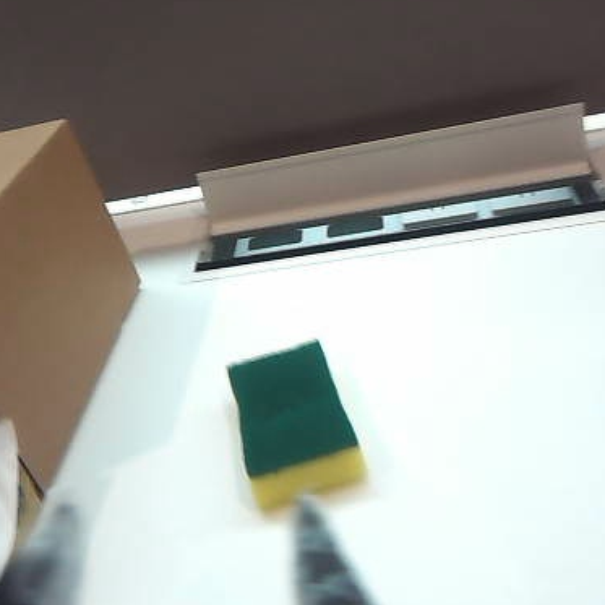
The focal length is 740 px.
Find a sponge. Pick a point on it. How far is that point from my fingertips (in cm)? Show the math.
Where the fingertips would meet: at (191, 506), depth ≈ 9.6 cm
Sponge: at (292, 424), depth ≈ 46.0 cm
Forward = object depth - fingertip depth = 46.0 - 9.6 = 36.4 cm
Right of the fingertips ≈ 2.9 cm
Down from the fingertips ≈ 9.0 cm
Total distance = sqrt(forward^2 + right^2 + down^2) = sqrt(36.4^2 + 2.9^2 + 9.0^2) = 37.6 cm
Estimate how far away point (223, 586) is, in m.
0.409
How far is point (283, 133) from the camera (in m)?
0.751
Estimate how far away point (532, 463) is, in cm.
42.8
